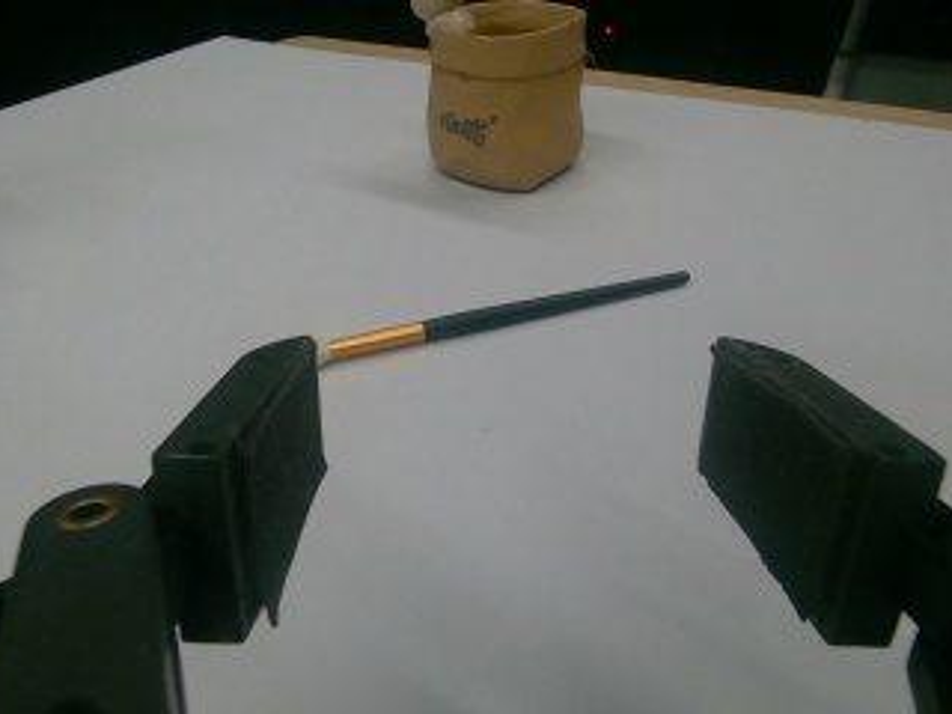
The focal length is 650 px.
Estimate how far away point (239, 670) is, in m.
0.156
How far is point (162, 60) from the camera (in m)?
0.612
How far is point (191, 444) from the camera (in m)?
0.071
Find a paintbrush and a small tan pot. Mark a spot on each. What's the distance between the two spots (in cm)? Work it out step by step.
Paintbrush: pixel (492, 319), depth: about 24.8 cm
Small tan pot: pixel (504, 96), depth: about 30.6 cm
Gap in the image plane: about 11.0 cm
Depth gap = 30.6 - 24.8 = 5.8 cm
Total distance = sqrt(gap in the image plane^2 + depth gap^2) = sqrt(11.0^2 + 5.8^2) = 12.4 cm
